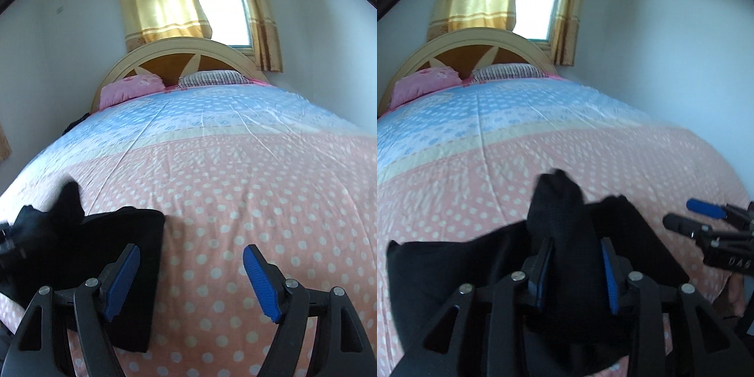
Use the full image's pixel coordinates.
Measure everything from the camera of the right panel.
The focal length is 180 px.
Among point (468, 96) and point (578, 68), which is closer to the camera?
point (468, 96)

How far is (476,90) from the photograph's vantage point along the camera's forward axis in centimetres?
78.9

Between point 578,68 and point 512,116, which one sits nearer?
point 512,116

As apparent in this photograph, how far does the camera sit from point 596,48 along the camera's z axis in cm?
166.5

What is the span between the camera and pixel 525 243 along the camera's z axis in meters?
0.158

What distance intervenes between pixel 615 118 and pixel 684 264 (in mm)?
539

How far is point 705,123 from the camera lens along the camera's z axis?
103.1 centimetres

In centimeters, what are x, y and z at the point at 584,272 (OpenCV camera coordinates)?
(1.0, 4.7, 9.0)

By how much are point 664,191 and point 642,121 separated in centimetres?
43.5

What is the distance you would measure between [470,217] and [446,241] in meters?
0.048

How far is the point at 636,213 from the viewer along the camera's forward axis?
0.197 metres

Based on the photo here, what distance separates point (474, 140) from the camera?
35.7 centimetres

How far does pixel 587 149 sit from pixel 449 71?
1352 millimetres

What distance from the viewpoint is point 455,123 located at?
1.389ft

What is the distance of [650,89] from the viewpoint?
1.399 m

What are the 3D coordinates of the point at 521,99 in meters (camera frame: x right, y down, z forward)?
(-0.183, -0.364, 0.641)

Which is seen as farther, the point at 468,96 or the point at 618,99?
the point at 618,99
